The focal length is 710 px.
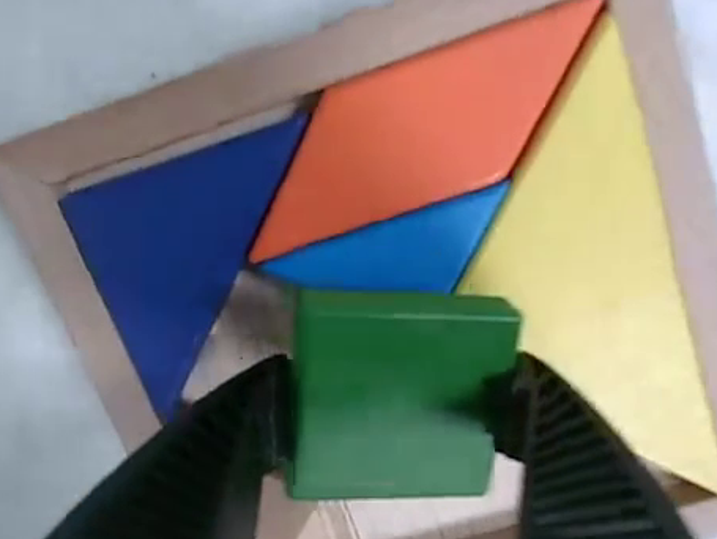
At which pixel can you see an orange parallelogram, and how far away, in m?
(421, 126), 0.121 m

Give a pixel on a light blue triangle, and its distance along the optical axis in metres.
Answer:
[383,254], 0.127 metres

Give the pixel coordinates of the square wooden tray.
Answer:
(312, 41)

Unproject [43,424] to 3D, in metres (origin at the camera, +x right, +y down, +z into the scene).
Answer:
(-0.067, 0.033, 0.150)

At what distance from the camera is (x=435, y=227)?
12.6 cm

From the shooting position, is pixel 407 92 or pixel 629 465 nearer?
pixel 629 465

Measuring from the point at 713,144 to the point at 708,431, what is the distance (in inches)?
2.12

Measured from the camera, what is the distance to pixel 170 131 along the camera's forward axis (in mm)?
125

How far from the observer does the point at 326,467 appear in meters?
0.119

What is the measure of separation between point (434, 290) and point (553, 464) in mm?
42

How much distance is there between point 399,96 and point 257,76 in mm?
24

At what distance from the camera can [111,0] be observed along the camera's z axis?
0.415 ft

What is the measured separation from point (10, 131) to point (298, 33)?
57 millimetres

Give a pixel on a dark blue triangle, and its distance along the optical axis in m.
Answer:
[163,245], 0.130 m

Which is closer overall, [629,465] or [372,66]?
[629,465]

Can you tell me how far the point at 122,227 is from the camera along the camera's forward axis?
0.129 meters

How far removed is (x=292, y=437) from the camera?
0.120m

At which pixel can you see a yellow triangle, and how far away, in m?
[598,251], 0.126 m

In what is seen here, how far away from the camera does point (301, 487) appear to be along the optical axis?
121 mm

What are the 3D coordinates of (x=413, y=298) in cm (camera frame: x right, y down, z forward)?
(0.9, 0.5, 11.7)

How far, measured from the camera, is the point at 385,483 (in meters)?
0.121
